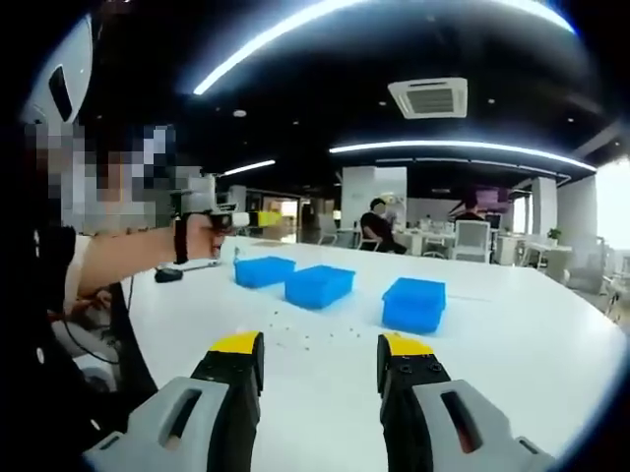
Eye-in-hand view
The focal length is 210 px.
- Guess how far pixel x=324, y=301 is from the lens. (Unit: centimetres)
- 43.4 centimetres.
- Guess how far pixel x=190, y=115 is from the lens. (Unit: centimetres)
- 242.9 centimetres.
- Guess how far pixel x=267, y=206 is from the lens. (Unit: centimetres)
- 471.2 centimetres.
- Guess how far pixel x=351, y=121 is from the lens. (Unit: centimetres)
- 285.7 centimetres.
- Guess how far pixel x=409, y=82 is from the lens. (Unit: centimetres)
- 155.6 centimetres.
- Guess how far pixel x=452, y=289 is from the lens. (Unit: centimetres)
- 52.5 centimetres.
